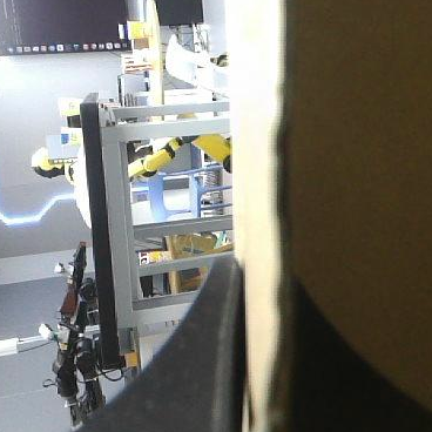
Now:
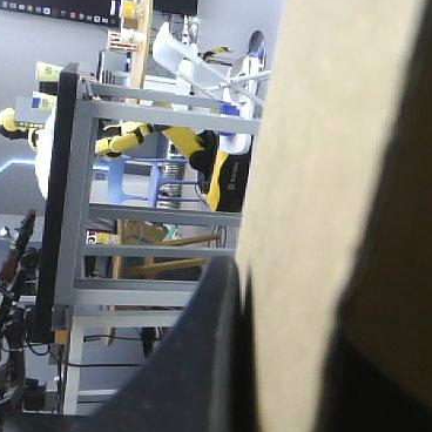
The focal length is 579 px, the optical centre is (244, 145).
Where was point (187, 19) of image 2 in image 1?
[195, 27]
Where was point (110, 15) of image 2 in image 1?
[121, 39]
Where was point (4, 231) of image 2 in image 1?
[58, 268]
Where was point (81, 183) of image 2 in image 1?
[121, 208]
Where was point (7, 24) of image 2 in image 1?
[26, 68]
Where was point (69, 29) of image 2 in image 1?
[85, 61]
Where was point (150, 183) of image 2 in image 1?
[191, 195]
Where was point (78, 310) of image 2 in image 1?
[143, 331]
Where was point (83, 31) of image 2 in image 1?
[99, 60]
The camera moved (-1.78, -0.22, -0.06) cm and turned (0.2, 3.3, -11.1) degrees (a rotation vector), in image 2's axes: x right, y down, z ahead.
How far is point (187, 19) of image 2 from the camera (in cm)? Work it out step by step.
Match in image 1: (195, 27)
Lens distortion: small
With the camera's turn undone = (195, 27) rotated by (-0.2, -3.3, 11.1) degrees = (185, 18)
Parallax in x = 185 - 187 = -2 px, too small to triangulate
Depth ≈ 575.5 cm
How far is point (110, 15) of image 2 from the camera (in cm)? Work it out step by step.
Match in image 1: (121, 39)
Lens distortion: small
With the camera's turn undone = (121, 39) rotated by (-0.2, -3.3, 11.1) degrees = (109, 15)
Parallax in x = 109 - 110 = -1 px, too small to triangulate
Depth ≈ 583.1 cm
